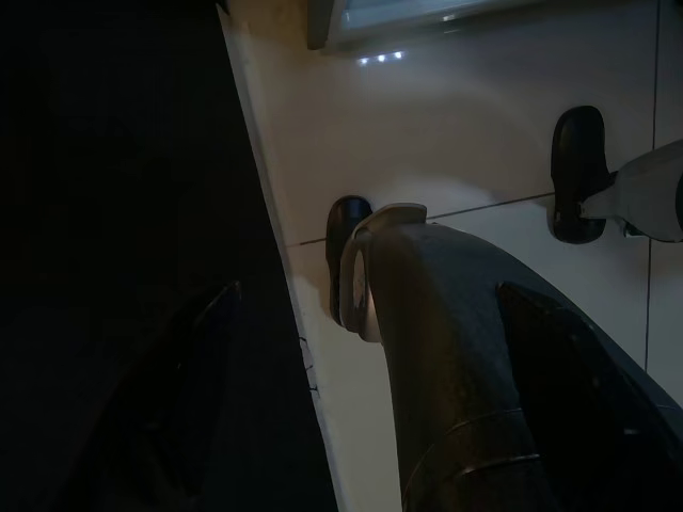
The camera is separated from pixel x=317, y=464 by 0.684 m.
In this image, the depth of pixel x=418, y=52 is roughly 0.548 m.
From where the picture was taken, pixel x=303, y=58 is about 0.537 m away.
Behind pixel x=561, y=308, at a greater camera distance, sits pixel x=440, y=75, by 0.470 m.
